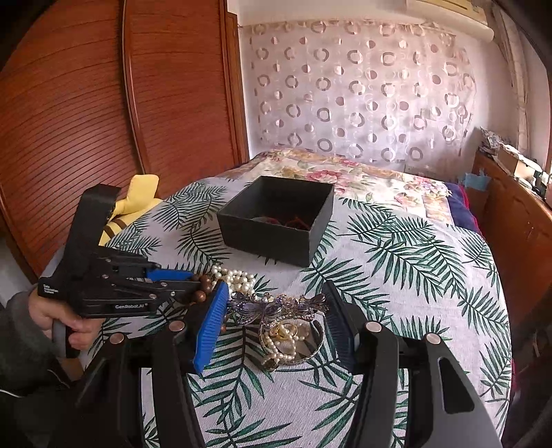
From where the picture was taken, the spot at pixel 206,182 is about 51.3 cm away.
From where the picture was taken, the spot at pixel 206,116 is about 108.3 cm away.
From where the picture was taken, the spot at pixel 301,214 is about 34.3 cm away.
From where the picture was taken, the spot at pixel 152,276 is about 21.1 cm away.
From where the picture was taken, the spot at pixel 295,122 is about 200.7 cm away.
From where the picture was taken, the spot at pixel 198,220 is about 37.1 cm away.
